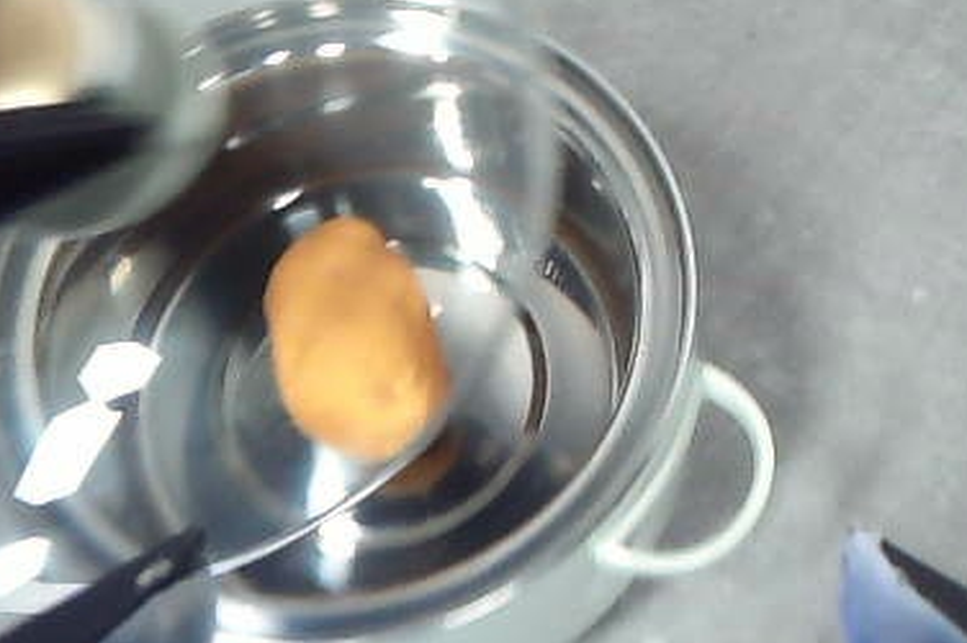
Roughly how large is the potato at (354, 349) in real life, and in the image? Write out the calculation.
Actual size ≈ 9.1 cm
Edge pixels: (317, 225), (387, 459)
Apparent size = √((387 - 317)² + (459 - 225)²) = 244 px
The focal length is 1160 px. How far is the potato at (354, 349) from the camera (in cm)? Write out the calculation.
Depth = focal length × actual size / apparent size = 1160 × 9.1 / 244 = 43.3 cm
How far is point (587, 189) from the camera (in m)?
0.410
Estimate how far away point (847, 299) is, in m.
0.515
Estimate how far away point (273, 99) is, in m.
0.430
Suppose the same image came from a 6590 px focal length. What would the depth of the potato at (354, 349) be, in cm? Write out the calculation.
Depth = focal length × actual size / apparent size = 6590 × 9.1 / 244 = 245.8 cm
